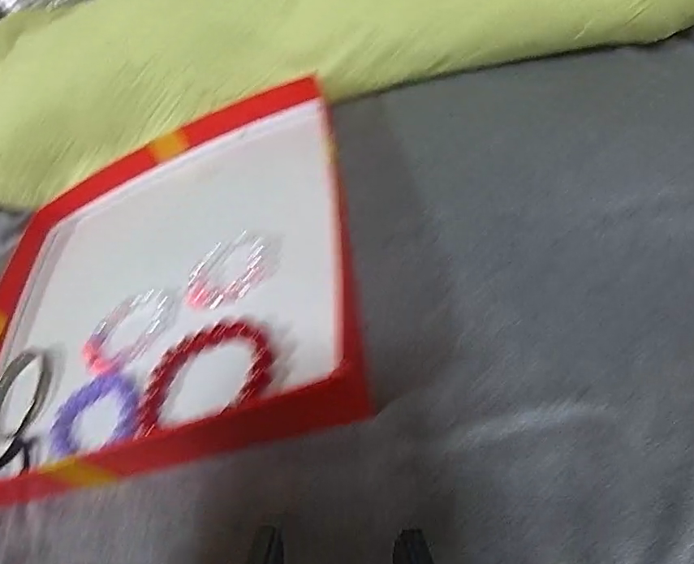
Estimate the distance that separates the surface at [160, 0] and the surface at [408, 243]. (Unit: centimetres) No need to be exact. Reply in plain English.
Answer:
A string stretched from the surface at [160, 0] to the surface at [408, 243] would measure 32 centimetres.
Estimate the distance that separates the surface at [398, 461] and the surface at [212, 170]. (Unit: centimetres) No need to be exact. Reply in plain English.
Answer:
A string stretched from the surface at [398, 461] to the surface at [212, 170] would measure 26 centimetres.
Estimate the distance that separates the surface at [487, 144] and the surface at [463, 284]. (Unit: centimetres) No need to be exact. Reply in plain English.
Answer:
A string stretched from the surface at [487, 144] to the surface at [463, 284] would measure 11 centimetres.
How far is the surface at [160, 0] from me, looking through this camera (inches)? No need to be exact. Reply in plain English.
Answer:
The surface at [160, 0] is at a depth of 14 inches.
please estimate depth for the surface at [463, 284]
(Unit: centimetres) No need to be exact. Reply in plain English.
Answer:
The z-distance from the camera to the surface at [463, 284] is 20 centimetres.
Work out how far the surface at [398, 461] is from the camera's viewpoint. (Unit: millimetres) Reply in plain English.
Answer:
The depth of the surface at [398, 461] is 159 millimetres.
